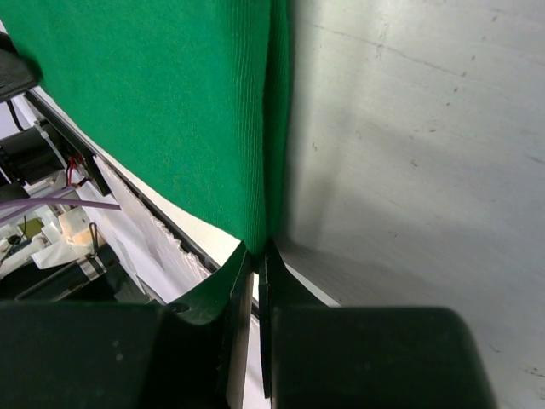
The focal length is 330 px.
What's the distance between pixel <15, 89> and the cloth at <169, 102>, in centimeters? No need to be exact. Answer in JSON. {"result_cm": 17}
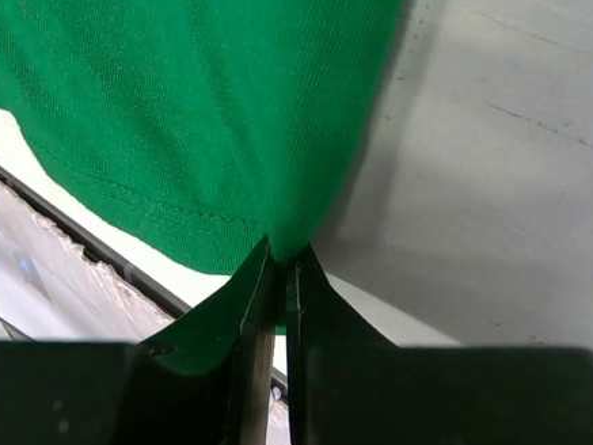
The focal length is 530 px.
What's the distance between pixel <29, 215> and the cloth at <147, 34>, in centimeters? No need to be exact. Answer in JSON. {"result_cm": 21}
